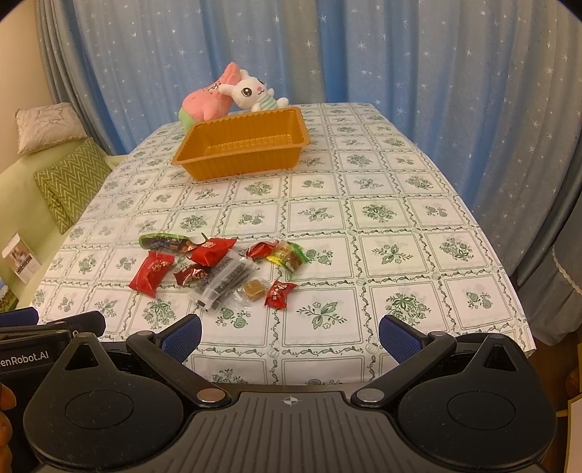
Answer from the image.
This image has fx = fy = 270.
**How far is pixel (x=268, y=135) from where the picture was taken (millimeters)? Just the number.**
625

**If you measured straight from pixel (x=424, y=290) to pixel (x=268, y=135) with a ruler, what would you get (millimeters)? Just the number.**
514

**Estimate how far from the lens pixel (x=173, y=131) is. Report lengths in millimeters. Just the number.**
803

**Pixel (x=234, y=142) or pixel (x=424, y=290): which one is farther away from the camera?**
pixel (x=234, y=142)

